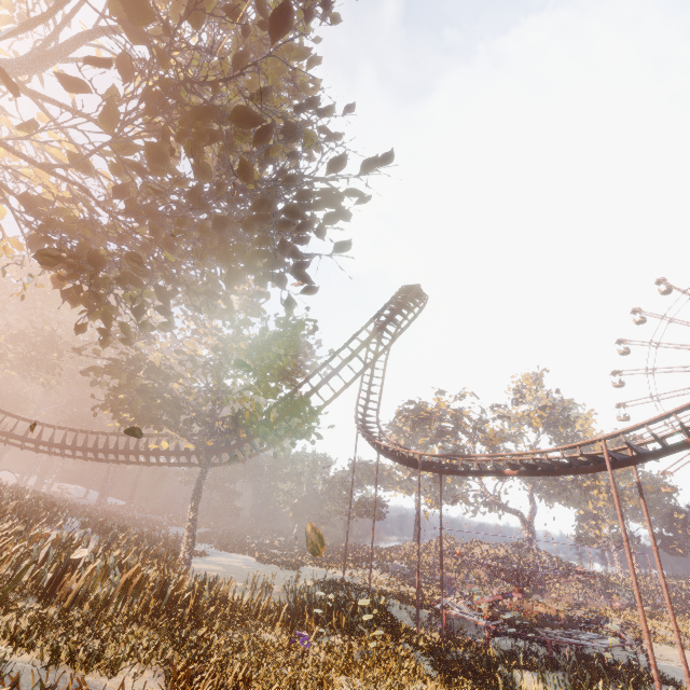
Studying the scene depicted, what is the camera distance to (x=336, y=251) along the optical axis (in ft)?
23.4

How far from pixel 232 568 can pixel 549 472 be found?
973 inches

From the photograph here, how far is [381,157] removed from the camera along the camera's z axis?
735 cm

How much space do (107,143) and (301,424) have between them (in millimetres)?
19335

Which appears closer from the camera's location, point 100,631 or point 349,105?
point 100,631

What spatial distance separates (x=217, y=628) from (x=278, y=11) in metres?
14.3

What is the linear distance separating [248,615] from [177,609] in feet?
15.6

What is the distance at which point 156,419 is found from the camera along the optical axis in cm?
1920

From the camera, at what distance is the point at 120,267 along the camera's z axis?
23.7 feet

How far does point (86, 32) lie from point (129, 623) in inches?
541

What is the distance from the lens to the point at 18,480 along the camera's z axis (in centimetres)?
6938

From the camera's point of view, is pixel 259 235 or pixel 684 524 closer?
pixel 259 235

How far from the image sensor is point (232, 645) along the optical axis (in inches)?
382

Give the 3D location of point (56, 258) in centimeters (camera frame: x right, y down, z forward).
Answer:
(-312, -94, 374)

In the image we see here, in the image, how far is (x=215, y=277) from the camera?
7863 millimetres

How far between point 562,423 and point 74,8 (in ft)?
244

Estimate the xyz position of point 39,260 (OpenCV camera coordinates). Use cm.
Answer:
(-330, -91, 373)

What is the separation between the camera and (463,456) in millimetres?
20188

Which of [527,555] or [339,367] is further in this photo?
[527,555]

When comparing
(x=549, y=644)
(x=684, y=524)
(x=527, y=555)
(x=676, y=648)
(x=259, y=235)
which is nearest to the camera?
(x=259, y=235)

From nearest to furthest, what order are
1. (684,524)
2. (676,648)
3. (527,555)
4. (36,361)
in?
(676,648) → (36,361) → (527,555) → (684,524)

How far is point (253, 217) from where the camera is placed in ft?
20.4

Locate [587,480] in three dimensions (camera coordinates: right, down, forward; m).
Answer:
(38.43, 21.48, 54.78)
